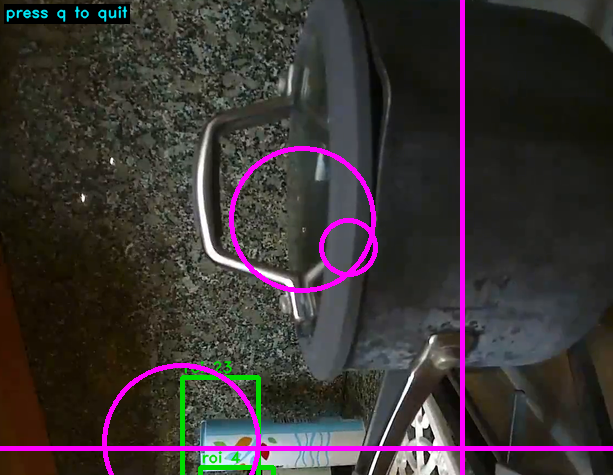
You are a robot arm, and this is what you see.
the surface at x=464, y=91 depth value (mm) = 151
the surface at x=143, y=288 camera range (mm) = 683
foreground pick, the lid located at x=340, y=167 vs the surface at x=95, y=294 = lid located at x=340, y=167
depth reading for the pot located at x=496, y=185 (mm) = 152
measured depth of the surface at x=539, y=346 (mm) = 184
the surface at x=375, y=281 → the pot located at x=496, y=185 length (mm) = 44
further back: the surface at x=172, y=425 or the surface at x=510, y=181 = surface at x=172, y=425
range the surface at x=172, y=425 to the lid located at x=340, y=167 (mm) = 719
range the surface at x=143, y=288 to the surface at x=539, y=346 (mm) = 581
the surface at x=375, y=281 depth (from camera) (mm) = 155
